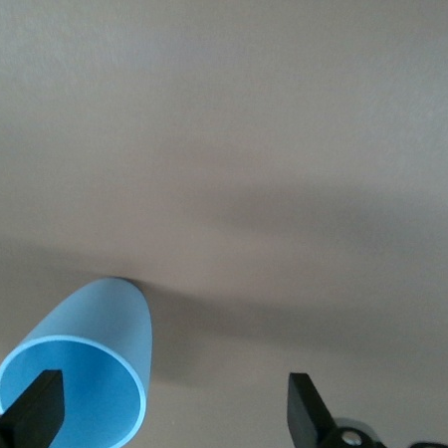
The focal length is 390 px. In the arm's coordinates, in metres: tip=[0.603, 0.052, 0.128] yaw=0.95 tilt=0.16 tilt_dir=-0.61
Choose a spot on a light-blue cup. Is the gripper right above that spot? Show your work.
Light-blue cup: pixel (95, 337)
Where the gripper would land: (187, 271)
Error right in the image ≈ -0.044 m
Error up in the image ≈ 0.002 m
Image right, in the arm's axes = (cos(yaw), sin(yaw)) = (cos(0.95), sin(0.95)) = (0.582, 0.813)
Image up, in the arm's axes = (-sin(yaw), cos(yaw)) = (-0.813, 0.582)
Move = error right · image right + error up · image up = -0.044 · (0.582, 0.813) + 0.002 · (-0.813, 0.582) = (-0.027, -0.035) m
New position = tip + move = (0.603, 0.052) + (-0.027, -0.035) = (0.576, 0.017) m
Length of the move = √((-0.027)² + (-0.035)²) = 0.044 m
Lined up (within 0.02 m)? 0.044 ≥ 0.02, so no
